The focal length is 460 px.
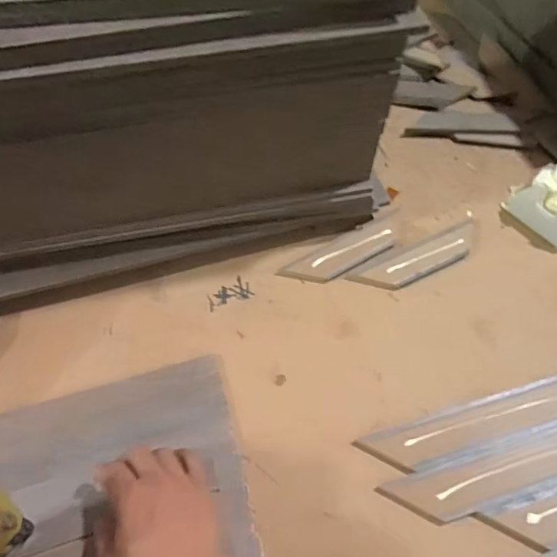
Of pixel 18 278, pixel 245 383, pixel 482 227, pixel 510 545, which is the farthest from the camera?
pixel 482 227

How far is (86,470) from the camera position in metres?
0.437

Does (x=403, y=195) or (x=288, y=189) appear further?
(x=403, y=195)

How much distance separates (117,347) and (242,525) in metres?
0.235

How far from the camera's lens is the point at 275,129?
1.567ft

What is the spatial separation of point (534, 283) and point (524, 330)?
71mm

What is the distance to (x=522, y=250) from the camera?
1.896 ft

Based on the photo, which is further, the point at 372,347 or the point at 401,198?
the point at 401,198

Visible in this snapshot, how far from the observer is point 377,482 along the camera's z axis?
43.6cm

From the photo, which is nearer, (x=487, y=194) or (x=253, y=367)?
(x=253, y=367)

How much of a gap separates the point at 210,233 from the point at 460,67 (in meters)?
0.492

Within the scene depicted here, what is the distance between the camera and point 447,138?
68.8 centimetres

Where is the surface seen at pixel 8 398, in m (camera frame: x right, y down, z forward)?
(-0.286, 0.127, 0.491)

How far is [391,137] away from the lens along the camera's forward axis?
2.254ft

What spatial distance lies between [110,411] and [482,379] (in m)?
0.384

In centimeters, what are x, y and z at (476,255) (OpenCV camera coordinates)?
(24.3, -2.9, 57.0)

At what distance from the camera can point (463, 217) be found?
0.607 metres

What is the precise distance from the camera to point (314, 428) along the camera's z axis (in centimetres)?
46.7

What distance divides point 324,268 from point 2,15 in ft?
1.277

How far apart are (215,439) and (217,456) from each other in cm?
1.9

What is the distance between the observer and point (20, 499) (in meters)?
0.420

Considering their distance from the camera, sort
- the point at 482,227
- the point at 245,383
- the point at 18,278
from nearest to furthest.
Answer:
1. the point at 245,383
2. the point at 18,278
3. the point at 482,227

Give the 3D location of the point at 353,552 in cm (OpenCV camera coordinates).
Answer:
(6.6, 24.2, 41.0)
